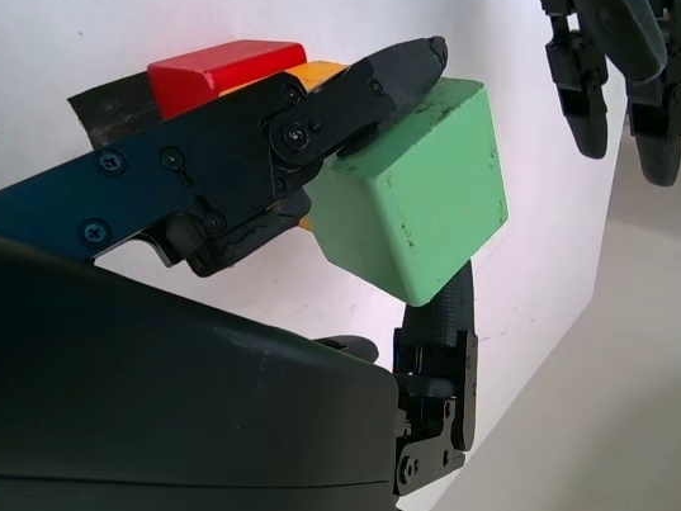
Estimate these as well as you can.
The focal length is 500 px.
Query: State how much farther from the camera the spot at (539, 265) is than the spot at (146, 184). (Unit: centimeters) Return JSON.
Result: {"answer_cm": 54.1}
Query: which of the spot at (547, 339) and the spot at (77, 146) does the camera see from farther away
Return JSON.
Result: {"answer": "spot at (547, 339)"}
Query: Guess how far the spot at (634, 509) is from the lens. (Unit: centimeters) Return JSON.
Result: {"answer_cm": 62.0}
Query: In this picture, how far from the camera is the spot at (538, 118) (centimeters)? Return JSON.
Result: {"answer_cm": 48.2}
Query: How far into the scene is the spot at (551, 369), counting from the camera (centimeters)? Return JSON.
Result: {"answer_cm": 76.7}
